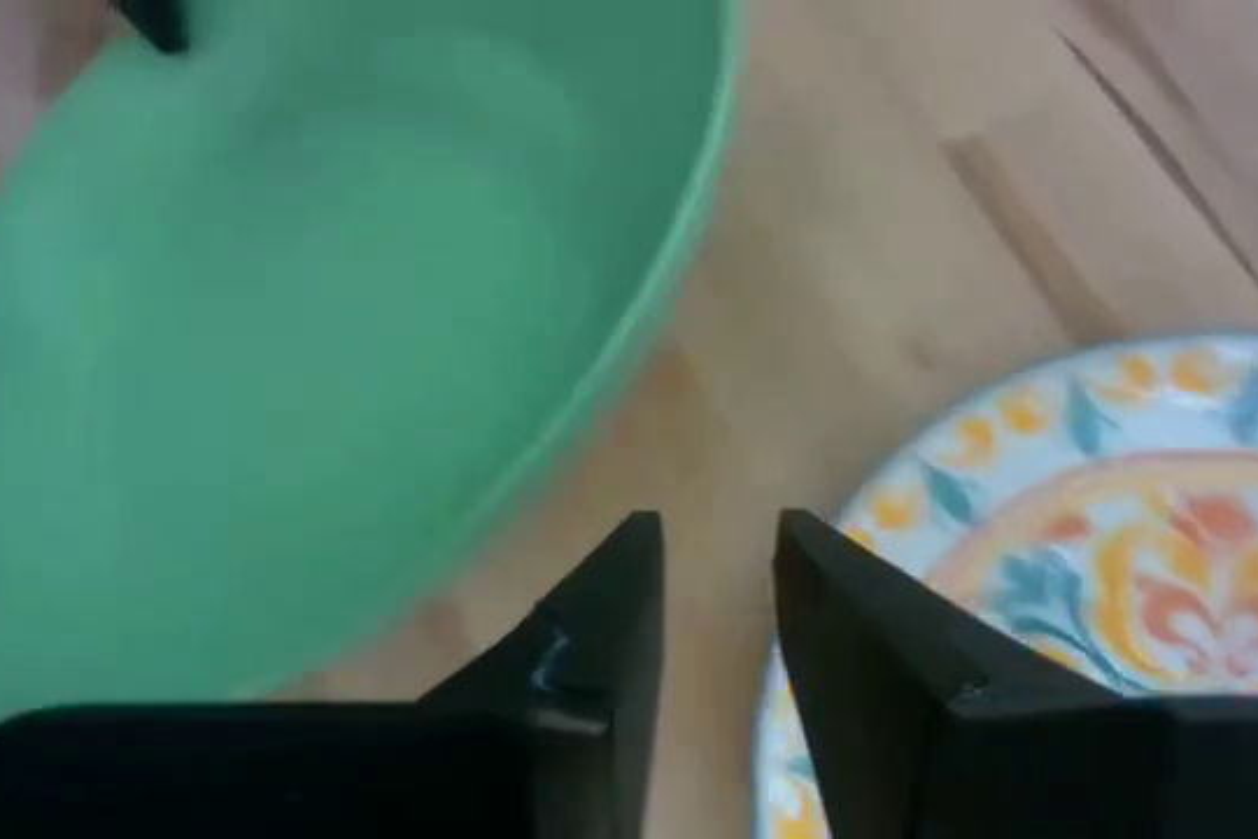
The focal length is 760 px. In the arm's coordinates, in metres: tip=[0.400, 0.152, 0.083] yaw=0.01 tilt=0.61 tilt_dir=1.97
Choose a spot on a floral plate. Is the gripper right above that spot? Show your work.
Floral plate: pixel (1154, 502)
Going straight down, the gripper lands at: (804, 555)
Gap right in the picture ≈ 0.079 m
Gap up in the picture ≈ 0.011 m
Picture right, in the arm's axes = (cos(yaw), sin(yaw)) = (cos(0.01), sin(0.01)) = (1.000, 0.010)
Picture up, in the arm's axes = (-sin(yaw), cos(yaw)) = (-0.010, 1.000)
Move = gap right * picture right + gap up * picture up = 0.079 * (1.000, 0.010) + 0.011 * (-0.010, 1.000) = (0.079, 0.012) m
Target = tip + move = (0.400, 0.152) + (0.079, 0.012) = (0.479, 0.164) m
Distance to move = sqrt(0.079^2 + 0.012^2) = 0.080 m
Lined up (within 0.02 m)? 0.080 >= 0.02, so no
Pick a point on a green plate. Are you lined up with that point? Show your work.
Green plate: pixel (299, 306)
Going straight down, the gripper lands at: (804, 555)
Gap right in the picture ≈ -0.139 m
Gap up in the picture ≈ 0.069 m
Picture right, in the arm's axes = (cos(yaw), sin(yaw)) = (cos(0.01), sin(0.01)) = (1.000, 0.010)
Picture up, in the arm's axes = (-sin(yaw), cos(yaw)) = (-0.010, 1.000)
Move = gap right * picture right + gap up * picture up = -0.139 * (1.000, 0.010) + 0.069 * (-0.010, 1.000) = (-0.140, 0.068) m
Target = tip + move = (0.400, 0.152) + (-0.140, 0.068) = (0.260, 0.220) m
Distance to move = sqrt((-0.140)^2 + 0.068^2) = 0.156 m
Lined up (within 0.02 m)? 0.156 >= 0.02, so no
